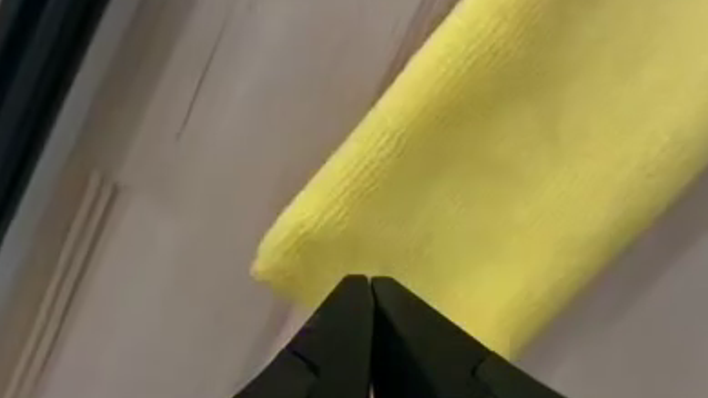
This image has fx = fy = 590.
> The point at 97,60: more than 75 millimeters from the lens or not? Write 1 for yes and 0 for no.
1
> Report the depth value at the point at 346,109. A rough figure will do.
I'd say 175 millimeters.
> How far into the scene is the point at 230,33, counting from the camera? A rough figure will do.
About 172 millimeters from the camera.
